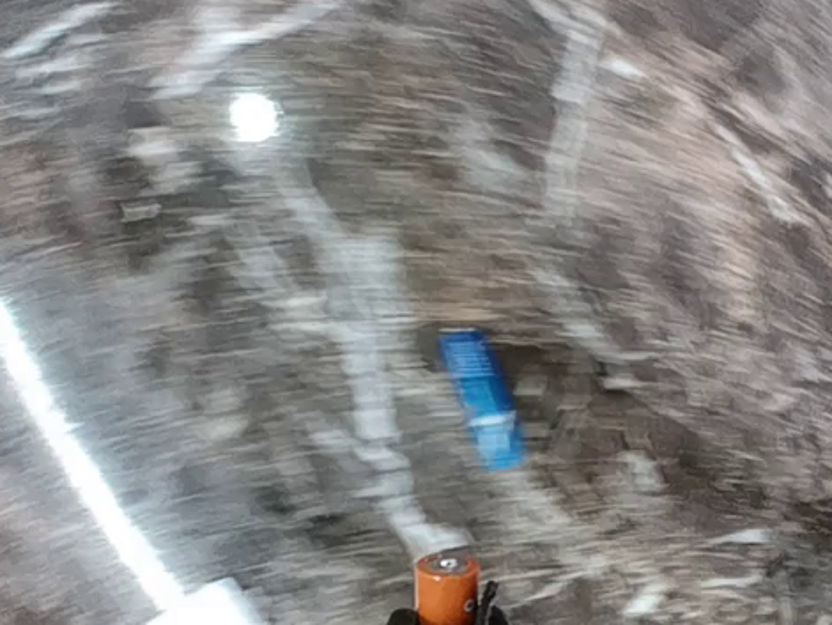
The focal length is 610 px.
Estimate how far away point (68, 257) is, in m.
0.174
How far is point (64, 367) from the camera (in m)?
0.172
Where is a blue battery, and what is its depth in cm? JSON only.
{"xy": [469, 360], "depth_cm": 18.2}
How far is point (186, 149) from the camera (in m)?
0.179
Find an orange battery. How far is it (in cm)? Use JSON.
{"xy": [450, 572], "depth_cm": 8.7}
